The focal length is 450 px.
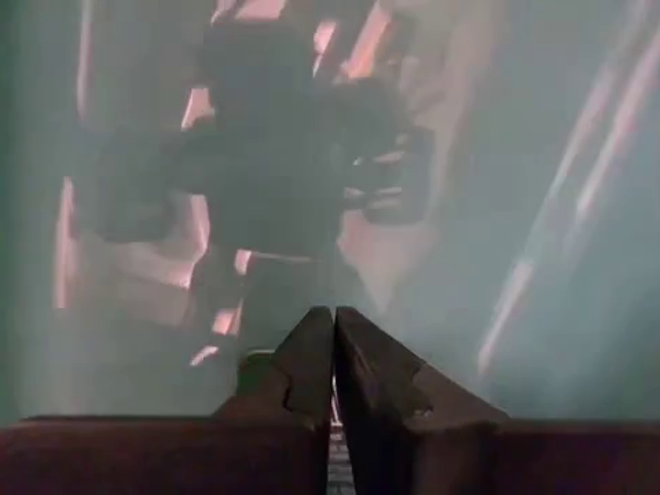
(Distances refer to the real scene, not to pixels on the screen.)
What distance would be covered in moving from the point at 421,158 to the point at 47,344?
12.3 cm

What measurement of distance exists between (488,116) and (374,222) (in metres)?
0.041

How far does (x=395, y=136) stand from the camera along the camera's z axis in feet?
0.399

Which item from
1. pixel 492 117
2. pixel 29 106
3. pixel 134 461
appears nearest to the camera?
pixel 134 461

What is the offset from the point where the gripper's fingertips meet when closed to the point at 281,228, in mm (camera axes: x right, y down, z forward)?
(-15, -25, 16)

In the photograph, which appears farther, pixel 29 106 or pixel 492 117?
pixel 492 117

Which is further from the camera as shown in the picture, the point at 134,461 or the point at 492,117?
the point at 492,117

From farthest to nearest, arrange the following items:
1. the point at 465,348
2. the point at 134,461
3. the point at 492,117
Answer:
the point at 465,348, the point at 492,117, the point at 134,461

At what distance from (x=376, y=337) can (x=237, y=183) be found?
5.9cm

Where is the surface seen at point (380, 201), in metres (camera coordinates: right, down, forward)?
(0.014, -0.013, 0.127)

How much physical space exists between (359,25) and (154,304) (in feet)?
0.310

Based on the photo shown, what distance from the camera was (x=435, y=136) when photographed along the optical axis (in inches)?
4.85

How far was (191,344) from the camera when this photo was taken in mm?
134

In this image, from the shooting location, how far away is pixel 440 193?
5.08 inches

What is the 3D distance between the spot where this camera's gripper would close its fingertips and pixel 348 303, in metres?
0.028

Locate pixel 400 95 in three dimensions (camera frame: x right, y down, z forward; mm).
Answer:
(18, -40, 118)

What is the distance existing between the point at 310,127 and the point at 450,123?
3.8 centimetres

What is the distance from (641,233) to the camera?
146 millimetres

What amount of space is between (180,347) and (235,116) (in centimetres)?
7.1

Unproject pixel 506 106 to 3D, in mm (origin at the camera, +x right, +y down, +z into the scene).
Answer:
(47, -38, 123)

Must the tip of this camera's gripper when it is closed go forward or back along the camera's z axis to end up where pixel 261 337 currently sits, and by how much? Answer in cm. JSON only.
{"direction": "forward", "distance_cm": 2.6}

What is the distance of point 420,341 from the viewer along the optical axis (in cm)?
14.7

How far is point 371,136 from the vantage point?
4.75 inches

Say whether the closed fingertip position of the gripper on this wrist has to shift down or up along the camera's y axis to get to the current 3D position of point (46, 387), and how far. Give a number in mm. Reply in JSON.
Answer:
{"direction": "down", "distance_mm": 24}

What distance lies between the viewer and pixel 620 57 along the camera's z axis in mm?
123

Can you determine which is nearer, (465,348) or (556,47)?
(556,47)

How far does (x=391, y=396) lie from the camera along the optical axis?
0.211ft
